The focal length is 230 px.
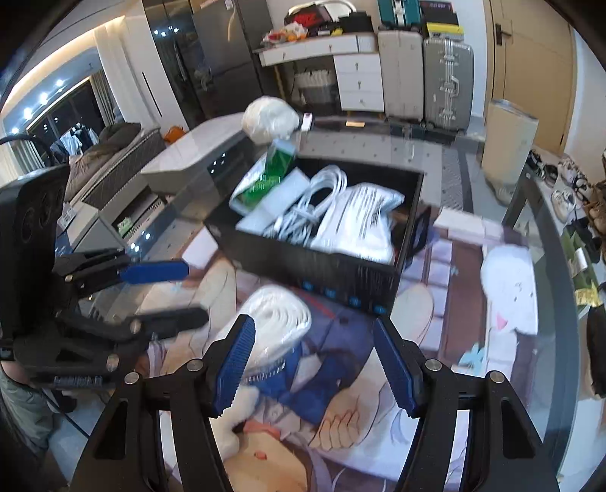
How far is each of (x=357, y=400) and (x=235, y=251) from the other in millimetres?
169

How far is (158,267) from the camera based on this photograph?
156mm

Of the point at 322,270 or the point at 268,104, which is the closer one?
the point at 322,270

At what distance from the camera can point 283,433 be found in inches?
5.60

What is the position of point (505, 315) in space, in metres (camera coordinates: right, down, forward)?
(0.180, 0.050, 0.160)

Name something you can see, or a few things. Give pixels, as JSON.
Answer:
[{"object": "glass table", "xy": [378, 148]}]

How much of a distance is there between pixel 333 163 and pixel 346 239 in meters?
0.103

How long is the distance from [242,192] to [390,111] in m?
1.717

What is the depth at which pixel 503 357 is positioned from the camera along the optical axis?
0.456ft

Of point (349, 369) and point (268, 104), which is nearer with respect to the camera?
point (349, 369)

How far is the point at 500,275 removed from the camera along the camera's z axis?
18.4 centimetres

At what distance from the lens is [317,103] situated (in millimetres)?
1630

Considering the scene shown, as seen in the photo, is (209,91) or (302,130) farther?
(209,91)

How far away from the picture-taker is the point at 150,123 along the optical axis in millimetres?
2284

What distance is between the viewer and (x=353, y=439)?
133 millimetres

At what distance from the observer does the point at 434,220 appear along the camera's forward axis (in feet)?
0.803

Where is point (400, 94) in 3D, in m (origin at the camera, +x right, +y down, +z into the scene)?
(0.605, -1.188, 1.241)

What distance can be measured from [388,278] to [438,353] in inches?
3.46
